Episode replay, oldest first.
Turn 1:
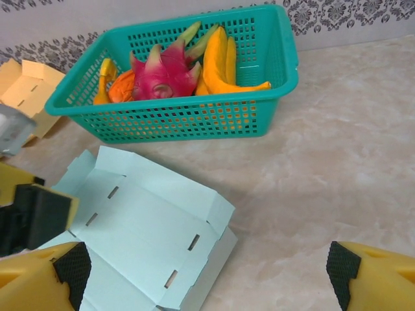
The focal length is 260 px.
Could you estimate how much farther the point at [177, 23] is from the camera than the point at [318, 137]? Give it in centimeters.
~10.9 cm

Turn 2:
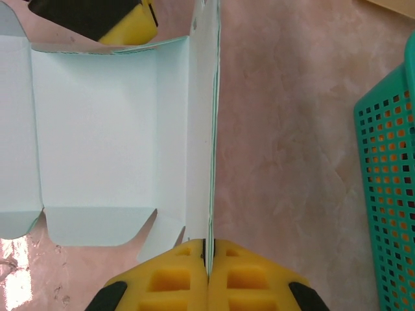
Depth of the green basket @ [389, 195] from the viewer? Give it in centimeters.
~24.8 cm

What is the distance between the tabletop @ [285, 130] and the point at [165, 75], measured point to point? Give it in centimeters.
~14.7 cm

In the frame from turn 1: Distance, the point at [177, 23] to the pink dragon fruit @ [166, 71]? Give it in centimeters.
~15.6 cm

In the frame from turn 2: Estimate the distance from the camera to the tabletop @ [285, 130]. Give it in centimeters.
~28.4 cm

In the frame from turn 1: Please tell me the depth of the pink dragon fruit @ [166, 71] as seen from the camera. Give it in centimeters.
~38.3 cm

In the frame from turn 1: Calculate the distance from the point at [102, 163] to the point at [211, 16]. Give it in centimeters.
~32.2 cm

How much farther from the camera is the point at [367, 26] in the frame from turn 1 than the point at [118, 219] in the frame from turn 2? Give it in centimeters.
26.0 cm

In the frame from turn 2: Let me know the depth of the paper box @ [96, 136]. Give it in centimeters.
~22.0 cm

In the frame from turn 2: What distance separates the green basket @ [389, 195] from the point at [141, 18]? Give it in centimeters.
~26.7 cm

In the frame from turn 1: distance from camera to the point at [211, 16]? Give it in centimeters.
~46.1 cm

